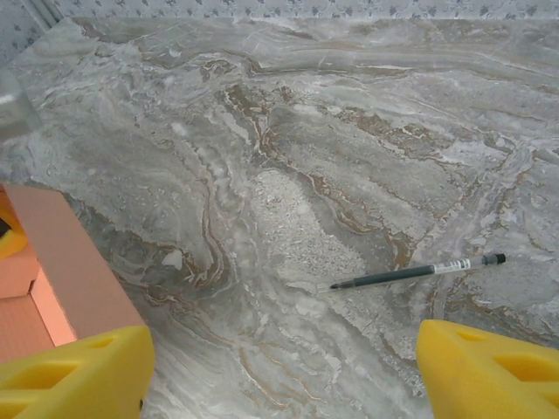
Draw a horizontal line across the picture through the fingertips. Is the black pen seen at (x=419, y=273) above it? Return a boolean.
True
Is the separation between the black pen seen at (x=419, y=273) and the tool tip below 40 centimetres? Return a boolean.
True
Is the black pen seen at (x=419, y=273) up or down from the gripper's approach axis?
Down
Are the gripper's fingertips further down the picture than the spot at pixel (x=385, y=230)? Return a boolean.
True
